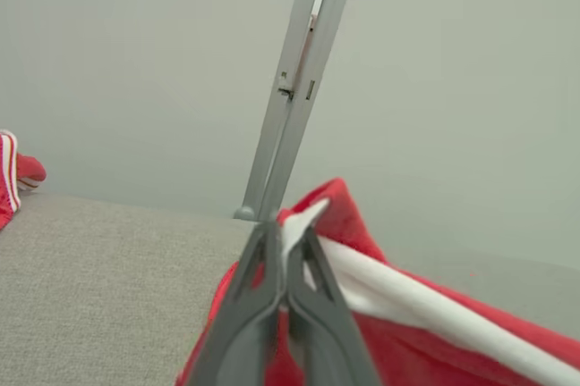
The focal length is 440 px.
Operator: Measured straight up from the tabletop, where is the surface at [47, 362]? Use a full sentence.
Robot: The surface at [47, 362] is 0.0 centimetres above the tabletop.
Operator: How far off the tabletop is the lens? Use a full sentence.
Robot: The camera is 24.5 centimetres above the tabletop.
